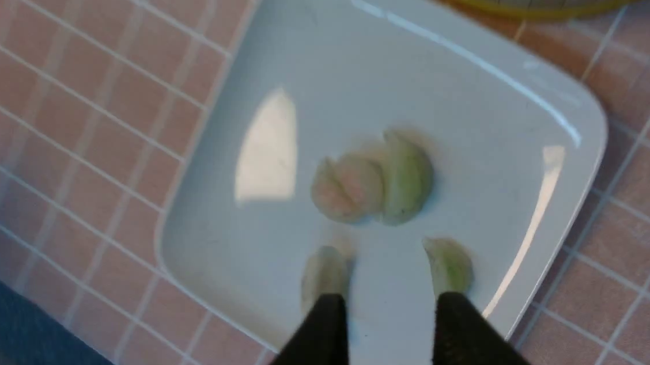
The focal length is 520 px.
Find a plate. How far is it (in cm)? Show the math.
Position in the image: (337, 67)
Edge pixels: (215, 105), (543, 276)
Apparent size = √((543 − 215)² + (276 − 105)²) = 370 px
Physical size ≈ 24.8 cm
Depth = focal length × physical size / apparent size = 520 × 24.8 / 370 = 34.9 cm
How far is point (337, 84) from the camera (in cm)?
35.2
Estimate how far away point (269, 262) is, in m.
0.369
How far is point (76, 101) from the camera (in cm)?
38.9
